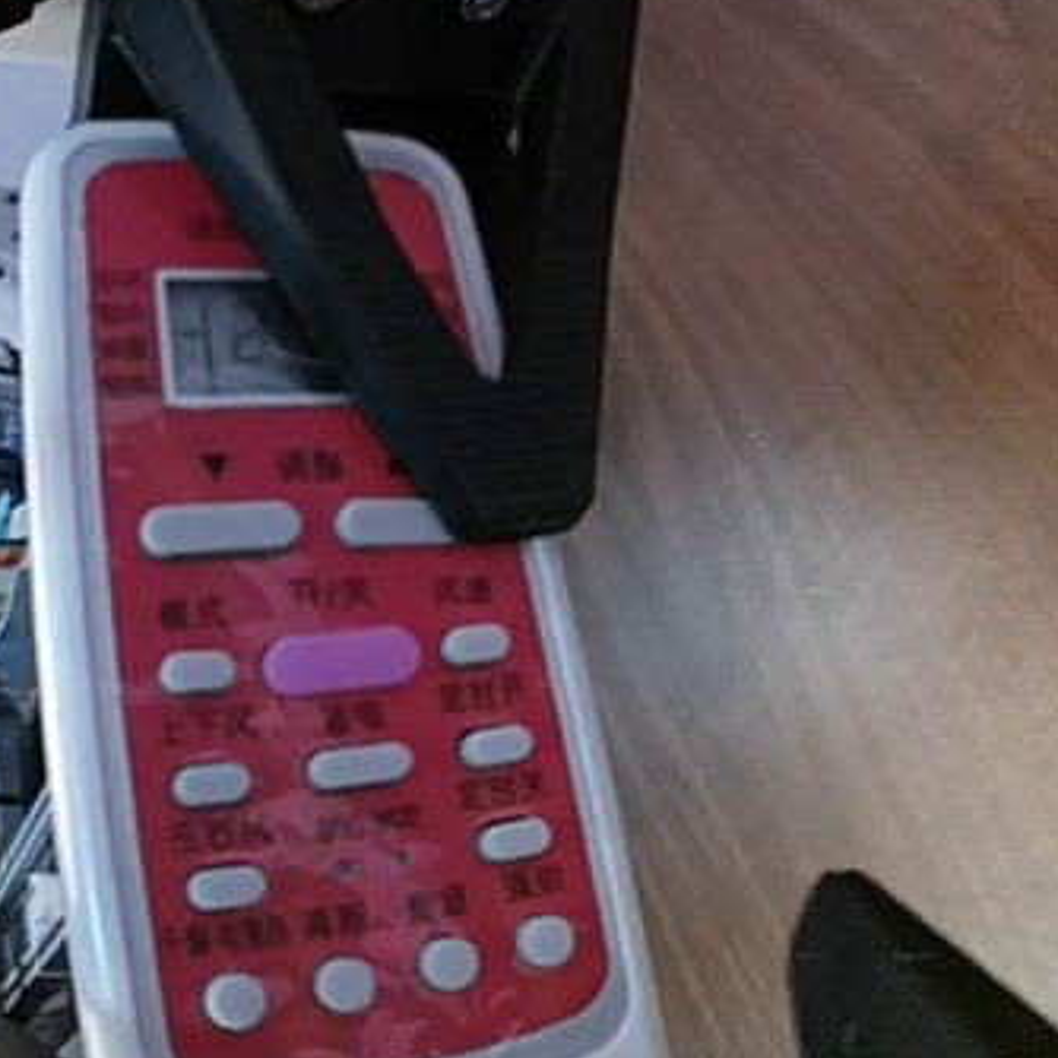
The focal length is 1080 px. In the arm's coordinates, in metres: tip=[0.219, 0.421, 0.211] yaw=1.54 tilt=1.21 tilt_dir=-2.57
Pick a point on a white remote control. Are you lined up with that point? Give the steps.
White remote control: at (353, 913)
Going straight down, the gripper lands at: (396, 952)
Gap right in the picture ≈ 0.006 m, after correcting for the viewing angle (in raw pixels, the point is left of the landing spot)
Gap up in the picture ≈ 0.004 m
Picture right, in the arm's axes = (cos(yaw), sin(yaw)) = (cos(1.54), sin(1.54)) = (0.031, 1.000)
Picture up, in the arm's axes = (-sin(yaw), cos(yaw)) = (-1.000, 0.031)
Move = gap right × picture right + gap up × picture up = 0.006 × (0.031, 1.000) + 0.004 × (-1.000, 0.031) = (-0.004, 0.006) m
Target = tip + move = (0.219, 0.421) + (-0.004, 0.006) = (0.215, 0.427) m
Length of the move = √((-0.004)² + 0.006²) = 0.007 m
Lined up (within 0.02 m)? 0.007 < 0.02, so yes
